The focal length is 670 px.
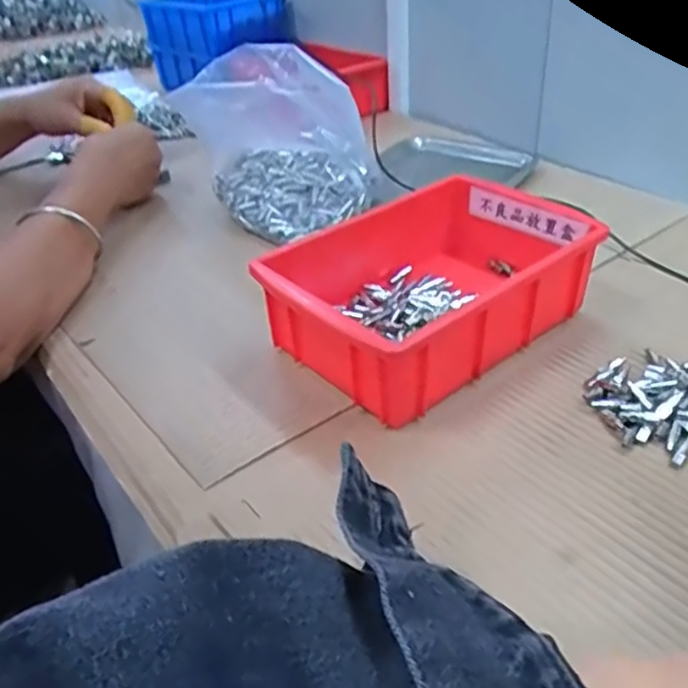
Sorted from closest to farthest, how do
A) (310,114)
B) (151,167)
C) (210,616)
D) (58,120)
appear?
(210,616)
(310,114)
(151,167)
(58,120)

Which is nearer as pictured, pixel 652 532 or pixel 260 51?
pixel 652 532

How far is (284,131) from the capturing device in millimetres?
603

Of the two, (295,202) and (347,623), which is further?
(295,202)

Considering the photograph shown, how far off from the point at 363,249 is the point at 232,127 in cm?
20.5

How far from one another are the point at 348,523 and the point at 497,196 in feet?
1.061

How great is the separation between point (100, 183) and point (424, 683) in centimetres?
52.8

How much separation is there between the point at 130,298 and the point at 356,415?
237 mm

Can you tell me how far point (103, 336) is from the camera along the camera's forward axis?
50.8 cm

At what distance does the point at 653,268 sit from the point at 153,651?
0.460 meters

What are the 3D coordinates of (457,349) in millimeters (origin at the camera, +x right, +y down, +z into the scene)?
(63, 3, 376)

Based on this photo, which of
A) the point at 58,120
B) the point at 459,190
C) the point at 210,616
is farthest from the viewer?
the point at 58,120

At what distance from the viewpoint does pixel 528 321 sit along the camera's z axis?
41.8cm

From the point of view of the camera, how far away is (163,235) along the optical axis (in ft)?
1.966

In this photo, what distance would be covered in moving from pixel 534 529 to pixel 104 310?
360 millimetres

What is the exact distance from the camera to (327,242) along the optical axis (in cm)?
45.1

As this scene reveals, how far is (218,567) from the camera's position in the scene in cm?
20.6

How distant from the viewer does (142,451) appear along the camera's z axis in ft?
1.253

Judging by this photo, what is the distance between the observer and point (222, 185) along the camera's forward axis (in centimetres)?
59.5

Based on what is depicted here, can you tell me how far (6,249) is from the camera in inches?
18.74

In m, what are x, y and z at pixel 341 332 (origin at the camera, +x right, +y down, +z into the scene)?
(-0.001, -0.006, 0.366)

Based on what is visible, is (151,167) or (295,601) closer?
(295,601)

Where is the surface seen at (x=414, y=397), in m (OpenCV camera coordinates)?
(0.039, 0.030, 0.372)
